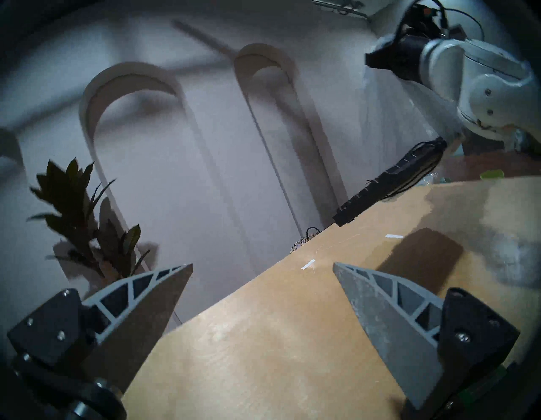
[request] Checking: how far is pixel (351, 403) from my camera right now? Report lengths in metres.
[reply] Its depth is about 0.18m.
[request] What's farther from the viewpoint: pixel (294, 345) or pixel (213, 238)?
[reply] Probably pixel (213, 238).
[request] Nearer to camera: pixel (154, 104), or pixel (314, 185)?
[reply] That's pixel (154, 104).
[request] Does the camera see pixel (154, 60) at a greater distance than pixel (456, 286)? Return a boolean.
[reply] True
